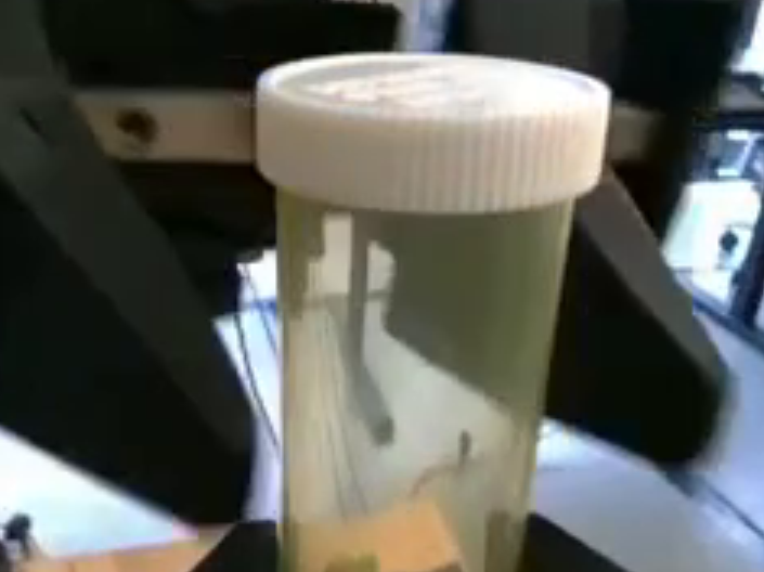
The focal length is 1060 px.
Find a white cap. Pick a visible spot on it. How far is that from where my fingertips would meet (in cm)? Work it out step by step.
Where the fingertips would meet: pixel (399, 561), depth ≈ 10.9 cm
White cap: pixel (411, 134), depth ≈ 7.8 cm
Ahead = object depth − fingertip depth = 7.8 − 10.9 = -3.1 cm
Right of the fingertips ≈ -0.2 cm
Down from the fingertips ≈ -3.7 cm
Distance = √(ahead² + right² + down²) = √((-3.1)² + (-0.2)² + (-3.7)²) = 4.8 cm
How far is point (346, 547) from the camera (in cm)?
9.6
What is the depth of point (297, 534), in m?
0.099
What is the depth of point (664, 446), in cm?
11.3
